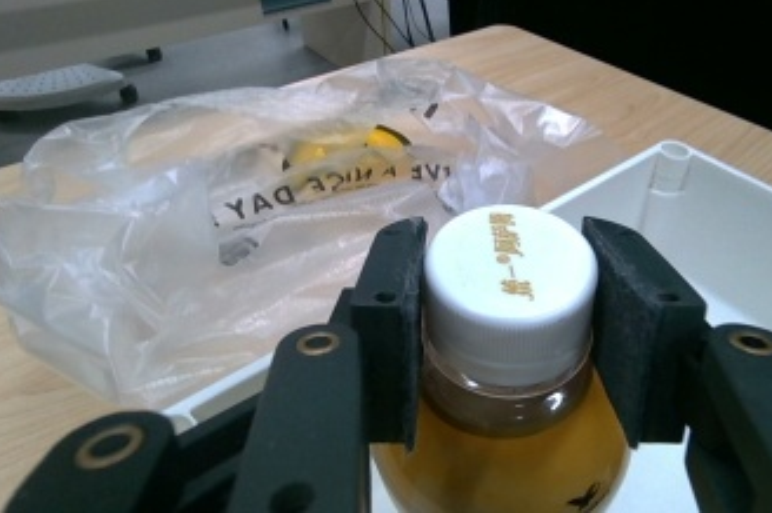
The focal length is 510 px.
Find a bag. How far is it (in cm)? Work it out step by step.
Pixel: (198, 212)
Edge pixels: (9, 319), (475, 77)
Size in the image = √((475 - 9)² + (319 - 77)²) = 525 px
Physical size ≈ 27.9 cm
Depth = focal length × physical size / size in the image = 510 × 27.9 / 525 = 27.1 cm
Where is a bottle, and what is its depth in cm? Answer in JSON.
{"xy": [521, 441], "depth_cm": 8.0}
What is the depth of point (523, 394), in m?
0.08
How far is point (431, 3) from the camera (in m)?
1.88
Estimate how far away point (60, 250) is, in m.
0.22
